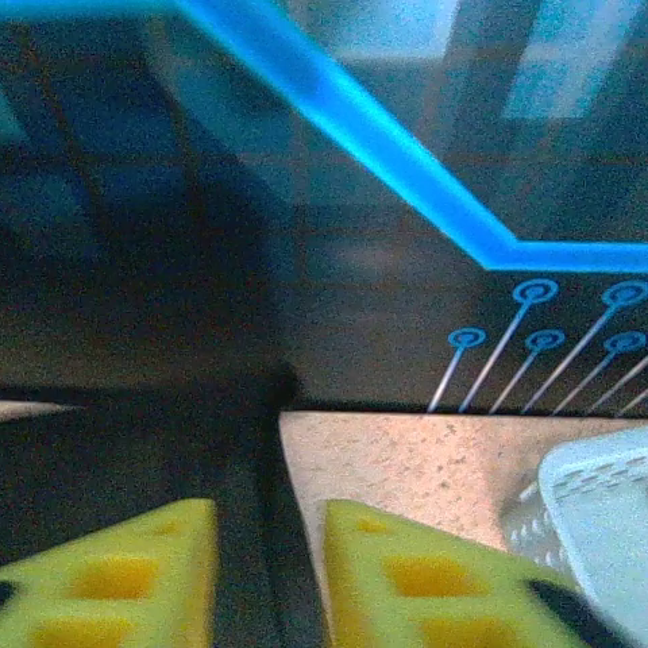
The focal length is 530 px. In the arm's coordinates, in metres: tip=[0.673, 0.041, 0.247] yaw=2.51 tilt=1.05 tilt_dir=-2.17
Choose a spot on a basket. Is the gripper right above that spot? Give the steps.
Basket: pixel (590, 523)
Spot straight below the gripper: (288, 628)
Offset right in the picture ≈ 0.164 m
Offset up in the picture ≈ 0.048 m
Picture right, in the arm's axes = (cos(yaw), sin(yaw)) = (cos(2.51), sin(2.51)) = (-0.807, 0.590)
Picture up, in the arm's axes = (-sin(yaw), cos(yaw)) = (-0.590, -0.807)
Move = offset right × picture right + offset up × picture up = 0.164 × (-0.807, 0.590) + 0.048 × (-0.590, -0.807) = (-0.161, 0.058) m
Target = tip + move = (0.673, 0.041) + (-0.161, 0.058) = (0.512, 0.099) m
Distance to move = √((-0.161)² + 0.058²) = 0.171 m
Lined up (within 0.02 m)? 0.171 ≥ 0.02, so no
